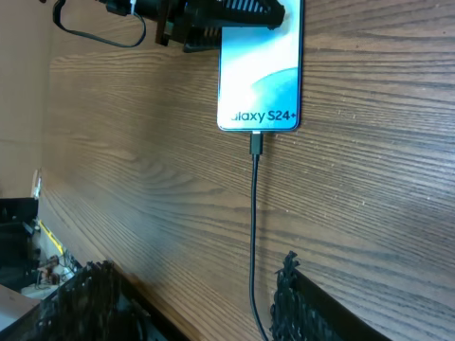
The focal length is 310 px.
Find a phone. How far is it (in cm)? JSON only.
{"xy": [261, 51], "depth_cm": 29.3}
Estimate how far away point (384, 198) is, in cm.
23.3
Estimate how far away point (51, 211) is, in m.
0.774
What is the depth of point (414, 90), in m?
0.219
